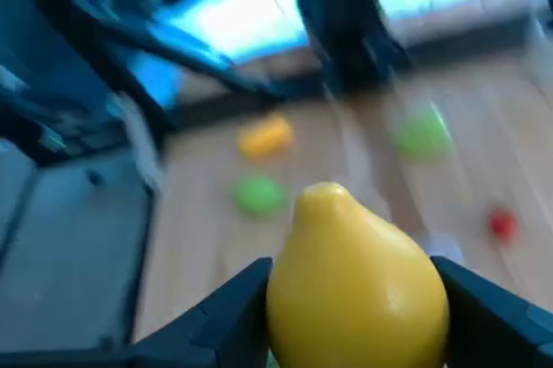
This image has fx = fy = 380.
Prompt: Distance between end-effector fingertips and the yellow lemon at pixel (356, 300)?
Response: 3.2 centimetres

